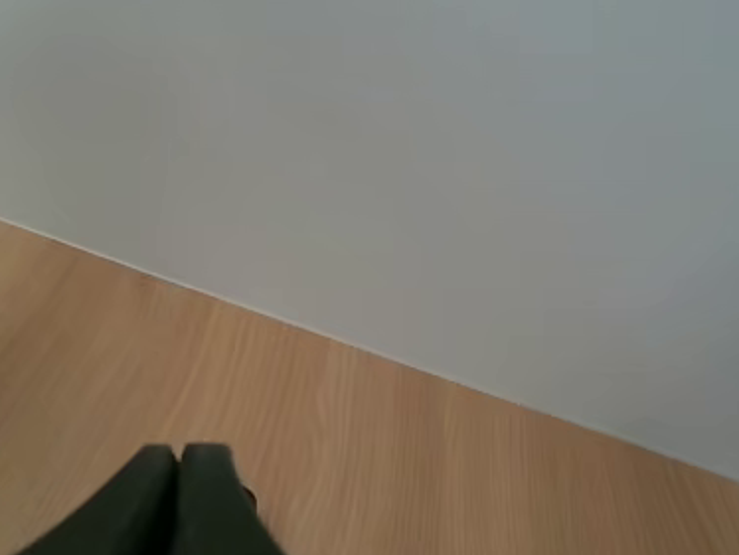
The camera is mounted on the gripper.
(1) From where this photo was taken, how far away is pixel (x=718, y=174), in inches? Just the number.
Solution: 17.2
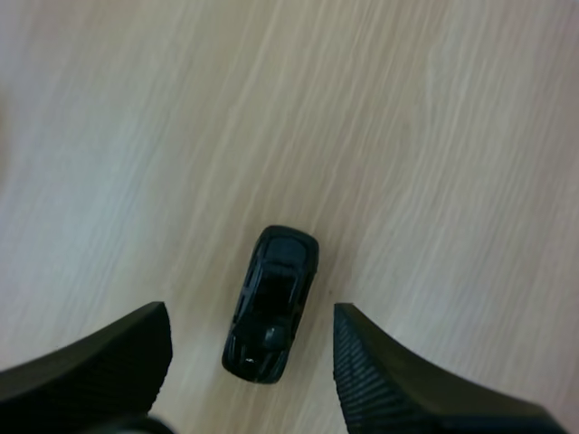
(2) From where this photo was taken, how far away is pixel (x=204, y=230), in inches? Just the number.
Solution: 6.5
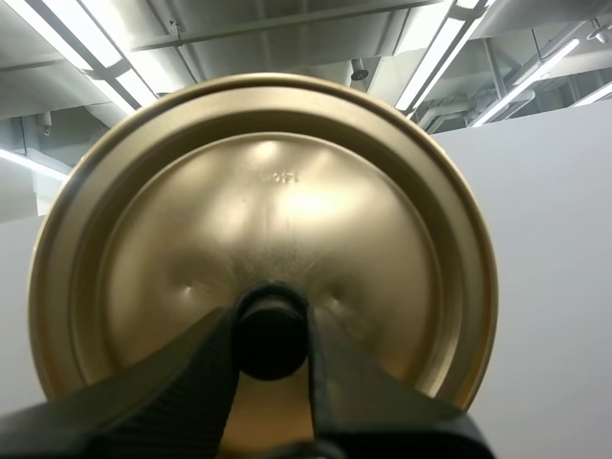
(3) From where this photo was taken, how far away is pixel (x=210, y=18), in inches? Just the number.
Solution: 72.1
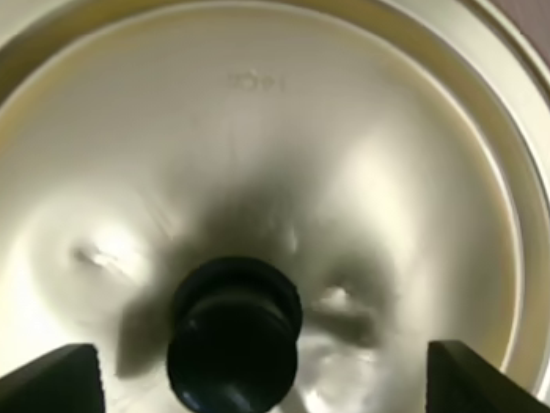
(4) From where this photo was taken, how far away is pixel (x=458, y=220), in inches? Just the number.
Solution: 5.5
